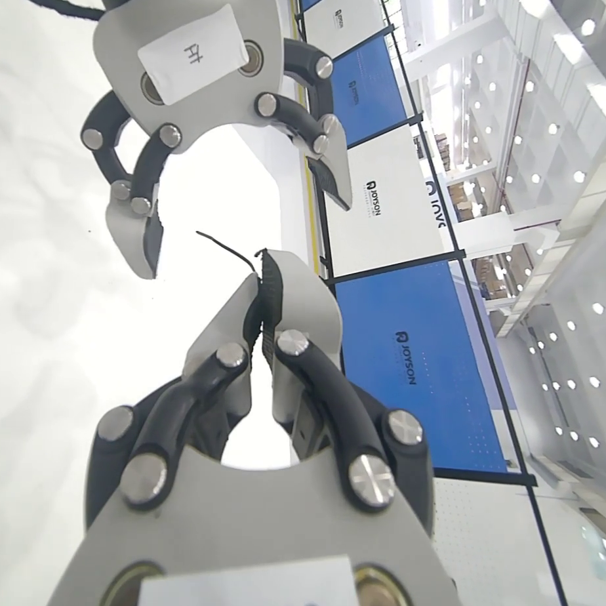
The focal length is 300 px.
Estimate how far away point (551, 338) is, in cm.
500.5
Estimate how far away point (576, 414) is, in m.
4.866
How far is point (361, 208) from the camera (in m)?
2.311
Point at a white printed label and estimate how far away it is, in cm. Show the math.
Position in the image: (189, 55)
Endpoints: (151, 78), (239, 31)
Size in the image = sqrt((239 - 151)^2 + (78 - 31)^2) = 100 px
Actual size ≈ 3.9 cm
Distance = focal length * actual size / size in the image = 300 * 3.9 / 100 = 11.7 cm
